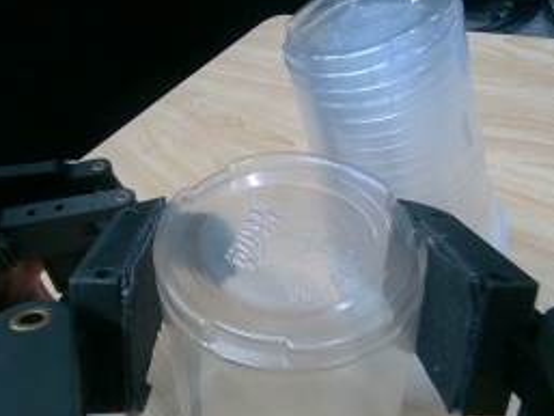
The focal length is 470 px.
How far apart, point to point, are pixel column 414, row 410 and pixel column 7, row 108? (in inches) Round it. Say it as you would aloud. Thirty-eight inches
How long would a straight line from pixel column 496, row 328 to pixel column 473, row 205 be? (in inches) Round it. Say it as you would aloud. Four inches
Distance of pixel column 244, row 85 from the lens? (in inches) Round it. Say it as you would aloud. Twenty-one inches
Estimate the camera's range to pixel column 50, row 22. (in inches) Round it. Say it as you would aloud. Thirty-six inches
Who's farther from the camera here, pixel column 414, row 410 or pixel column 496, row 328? Pixel column 414, row 410
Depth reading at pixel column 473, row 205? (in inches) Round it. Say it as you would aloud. Six inches
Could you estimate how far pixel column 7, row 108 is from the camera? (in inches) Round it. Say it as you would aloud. Thirty-six inches
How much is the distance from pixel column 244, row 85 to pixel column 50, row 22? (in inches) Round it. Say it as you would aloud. Twenty-four inches
